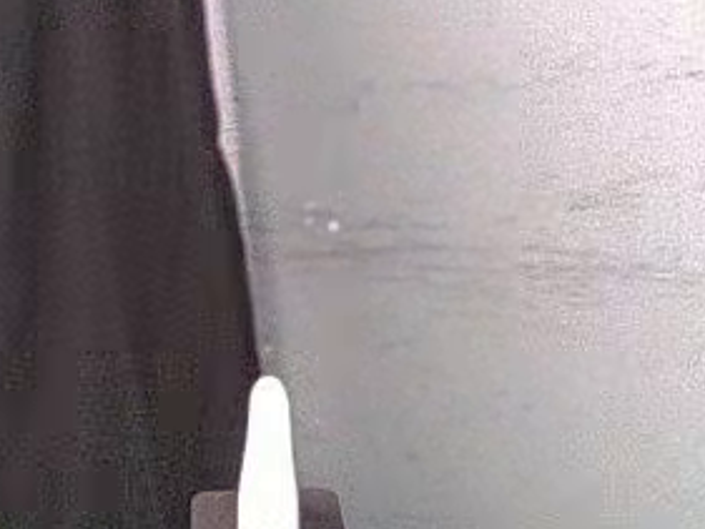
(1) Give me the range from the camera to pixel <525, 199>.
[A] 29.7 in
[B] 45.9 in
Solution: A
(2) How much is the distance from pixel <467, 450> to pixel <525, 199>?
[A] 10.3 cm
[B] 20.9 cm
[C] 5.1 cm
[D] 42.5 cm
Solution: B
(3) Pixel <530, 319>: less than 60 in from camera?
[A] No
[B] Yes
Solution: B
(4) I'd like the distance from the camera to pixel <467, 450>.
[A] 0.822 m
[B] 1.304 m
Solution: A
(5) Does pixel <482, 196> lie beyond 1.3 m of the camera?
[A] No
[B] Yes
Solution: A
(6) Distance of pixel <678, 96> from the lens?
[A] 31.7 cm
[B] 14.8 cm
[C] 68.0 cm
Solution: C
